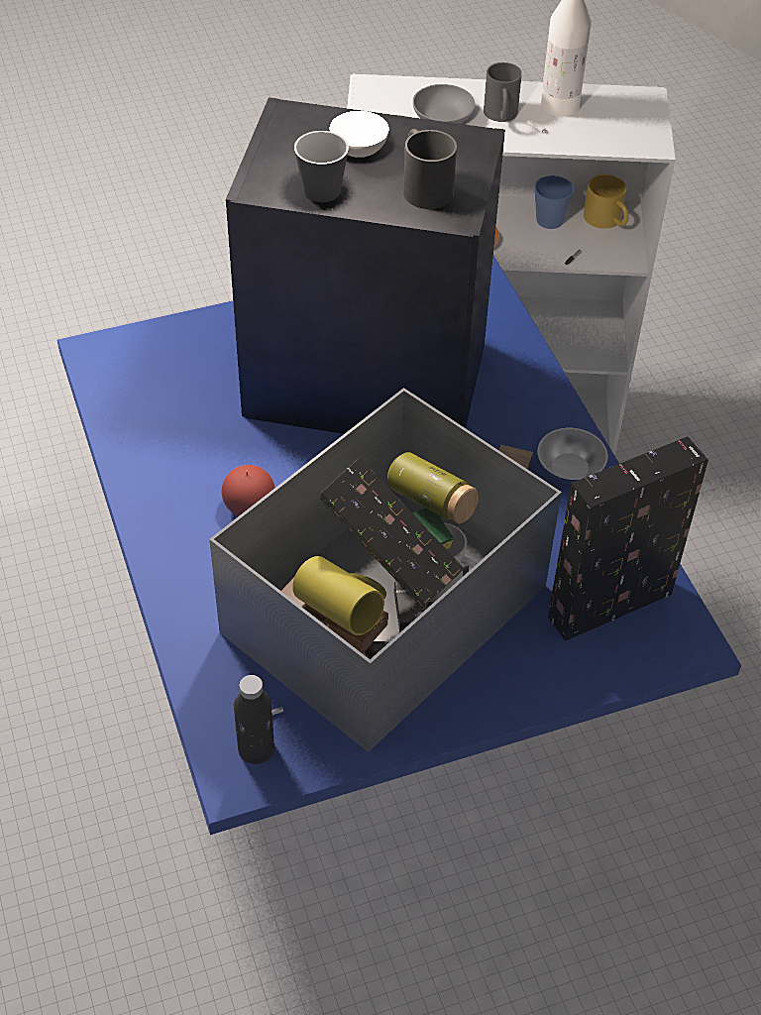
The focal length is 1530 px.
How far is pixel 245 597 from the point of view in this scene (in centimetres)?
212.1

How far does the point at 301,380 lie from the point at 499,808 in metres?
0.998

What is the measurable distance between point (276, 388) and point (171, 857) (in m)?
0.966

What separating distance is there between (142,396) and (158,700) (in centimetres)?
78.0

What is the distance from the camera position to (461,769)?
9.846 feet

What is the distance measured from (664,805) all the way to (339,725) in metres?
1.048

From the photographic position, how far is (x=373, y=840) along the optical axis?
9.512 feet

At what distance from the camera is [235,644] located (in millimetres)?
2246

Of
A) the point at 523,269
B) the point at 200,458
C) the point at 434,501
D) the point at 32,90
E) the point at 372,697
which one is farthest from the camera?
the point at 32,90

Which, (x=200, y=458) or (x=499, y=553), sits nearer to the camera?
(x=499, y=553)

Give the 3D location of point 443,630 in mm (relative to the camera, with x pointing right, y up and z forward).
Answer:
(87, -170, 2101)

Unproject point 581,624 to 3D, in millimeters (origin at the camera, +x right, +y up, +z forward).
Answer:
(296, -173, 2249)

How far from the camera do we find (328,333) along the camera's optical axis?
2.356m

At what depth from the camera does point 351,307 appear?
230.5cm

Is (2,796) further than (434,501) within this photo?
Yes

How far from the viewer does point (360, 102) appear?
297.7cm

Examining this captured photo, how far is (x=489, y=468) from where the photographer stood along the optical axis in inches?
88.37
